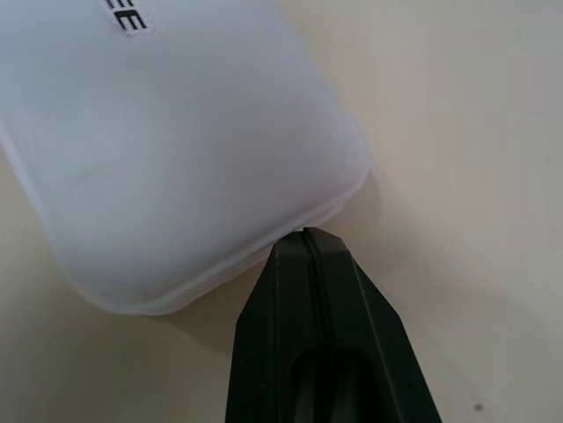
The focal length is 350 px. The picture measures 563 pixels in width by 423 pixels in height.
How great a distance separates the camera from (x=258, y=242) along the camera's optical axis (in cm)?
8.4

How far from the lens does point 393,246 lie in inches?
4.86

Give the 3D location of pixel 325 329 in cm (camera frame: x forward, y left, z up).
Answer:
(6.0, -0.8, -2.0)

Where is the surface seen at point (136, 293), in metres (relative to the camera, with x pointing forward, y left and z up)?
(0.077, 0.031, -0.018)

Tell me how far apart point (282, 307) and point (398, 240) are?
0.250 ft

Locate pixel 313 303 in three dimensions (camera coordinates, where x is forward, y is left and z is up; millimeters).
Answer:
(65, -7, -17)

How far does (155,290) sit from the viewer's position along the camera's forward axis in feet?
0.254

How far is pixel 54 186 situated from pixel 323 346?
71 mm

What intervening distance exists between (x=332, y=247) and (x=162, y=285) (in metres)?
0.039

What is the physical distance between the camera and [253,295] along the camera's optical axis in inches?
2.71

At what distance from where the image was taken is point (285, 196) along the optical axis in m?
0.090

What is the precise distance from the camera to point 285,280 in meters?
0.067

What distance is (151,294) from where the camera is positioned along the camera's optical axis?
3.04 inches

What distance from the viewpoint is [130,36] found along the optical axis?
9.5 centimetres

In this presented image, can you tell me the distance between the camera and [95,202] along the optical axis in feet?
0.265

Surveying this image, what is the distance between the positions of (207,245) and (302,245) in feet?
0.073

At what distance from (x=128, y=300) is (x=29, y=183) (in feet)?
0.124
